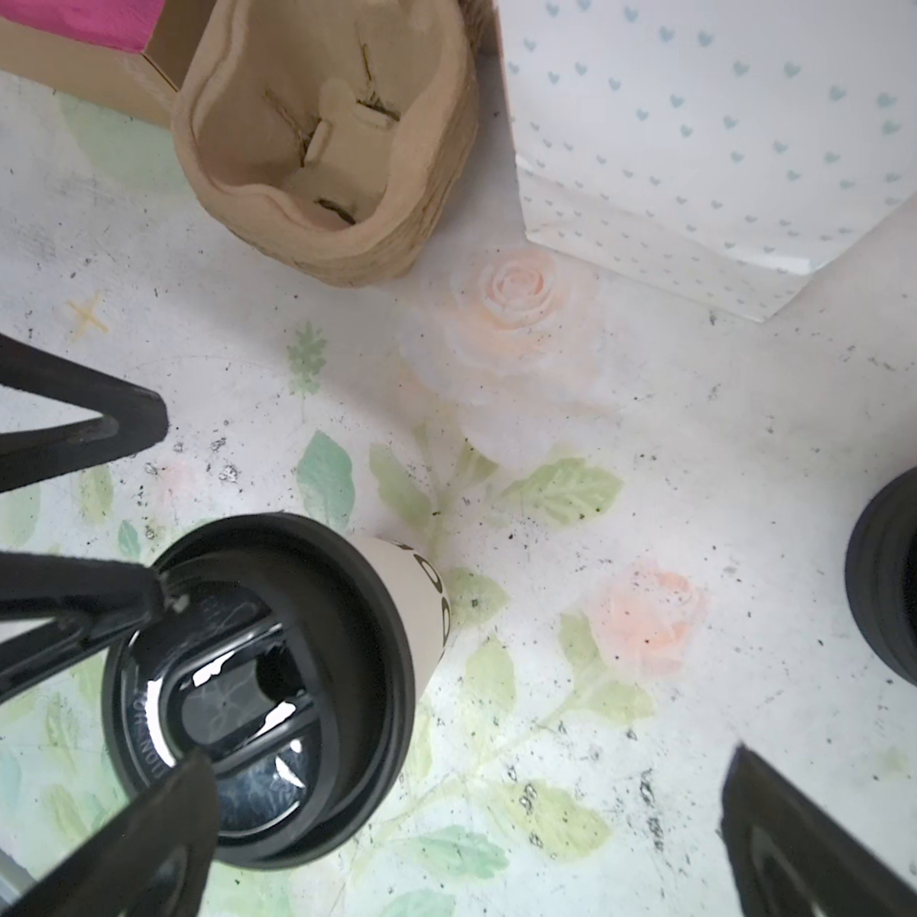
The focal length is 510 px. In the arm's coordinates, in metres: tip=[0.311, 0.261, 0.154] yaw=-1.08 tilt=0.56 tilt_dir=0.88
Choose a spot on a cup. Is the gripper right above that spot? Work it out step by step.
Cup: pixel (273, 690)
Spot straight below the gripper: (535, 618)
Error right in the image ≈ -0.051 m
Error up in the image ≈ 0.006 m (as if seen from straight overhead; perspective puts the point's pixel below the landing spot)
Image right, in the arm's axes = (cos(yaw), sin(yaw)) = (cos(-1.08), sin(-1.08)) = (0.471, -0.882)
Image up, in the arm's axes = (-sin(yaw), cos(yaw)) = (0.882, 0.471)
Move = error right × image right + error up × image up = -0.051 × (0.471, -0.882) + 0.006 × (0.882, 0.471) = (-0.019, 0.048) m
Target = tip + move = (0.311, 0.261) + (-0.019, 0.048) = (0.292, 0.309) m
Length of the move = √((-0.019)² + 0.048²) = 0.052 m
Lined up (within 0.02 m)? 0.052 ≥ 0.02, so no
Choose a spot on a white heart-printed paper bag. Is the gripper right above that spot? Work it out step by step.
White heart-printed paper bag: pixel (741, 159)
Spot straight below the gripper: (535, 618)
Error right in the image ≈ 0.065 m
Error up in the image ≈ 0.132 m
Image right, in the arm's axes = (cos(yaw), sin(yaw)) = (cos(-1.08), sin(-1.08)) = (0.471, -0.882)
Image up, in the arm's axes = (-sin(yaw), cos(yaw)) = (0.882, 0.471)
Move = error right × image right + error up × image up = 0.065 × (0.471, -0.882) + 0.132 × (0.882, 0.471) = (0.147, 0.005) m
Target = tip + move = (0.311, 0.261) + (0.147, 0.005) = (0.458, 0.266) m
Length of the move = √(0.147² + 0.005²) = 0.147 m
Lined up (within 0.02 m)? 0.147 ≥ 0.02, so no
